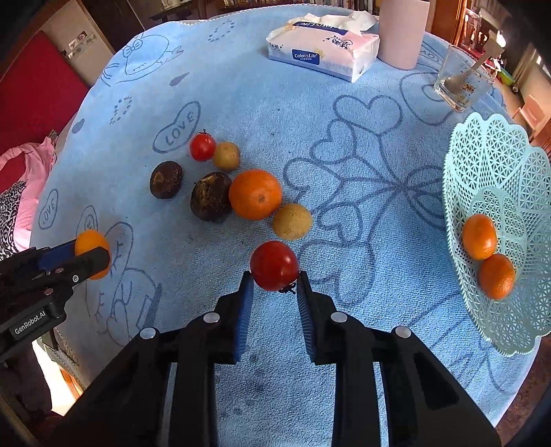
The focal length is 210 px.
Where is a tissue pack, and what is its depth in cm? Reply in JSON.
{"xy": [341, 53], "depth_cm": 16.0}
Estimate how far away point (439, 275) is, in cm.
12.6
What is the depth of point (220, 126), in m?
0.20
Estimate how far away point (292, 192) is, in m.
0.17
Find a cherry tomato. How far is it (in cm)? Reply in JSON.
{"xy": [274, 264], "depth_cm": 10.9}
